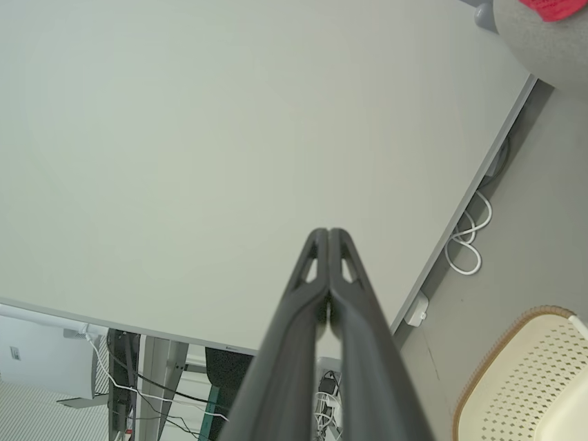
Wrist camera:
> From the camera's point of view, how much farther is the spot at (262, 45) than the basket near (513, 390)? Give it in centimeters. Tell me briefly.
The gap is 14.4 cm.
> Distance of the spot at (141, 105) relative to the spot at (25, 194)? Give it in centimeters. Tell me briefly.
I'd say 34.9 cm.
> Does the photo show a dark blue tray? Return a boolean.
False
